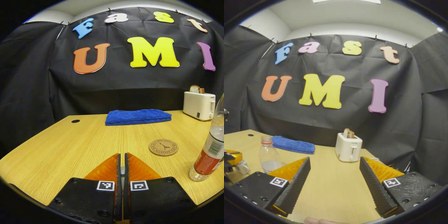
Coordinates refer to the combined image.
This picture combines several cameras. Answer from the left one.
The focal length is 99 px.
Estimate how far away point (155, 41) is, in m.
0.49
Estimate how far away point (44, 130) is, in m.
0.39
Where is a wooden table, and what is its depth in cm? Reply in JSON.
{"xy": [66, 146], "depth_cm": 27.6}
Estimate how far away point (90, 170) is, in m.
0.19
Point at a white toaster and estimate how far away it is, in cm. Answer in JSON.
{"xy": [199, 105], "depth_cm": 40.5}
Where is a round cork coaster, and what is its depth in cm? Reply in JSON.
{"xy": [163, 147], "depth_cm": 25.6}
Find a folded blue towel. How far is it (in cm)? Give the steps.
Position in the image: (138, 116)
Endpoints: (106, 118), (171, 115)
Apparent span = √((171 - 106)² + (118 - 115)²) = 65 px
Real span ≈ 33.4 cm
Depth = focal length × real span / apparent span = 99 × 33.4 / 65 = 50.9 cm
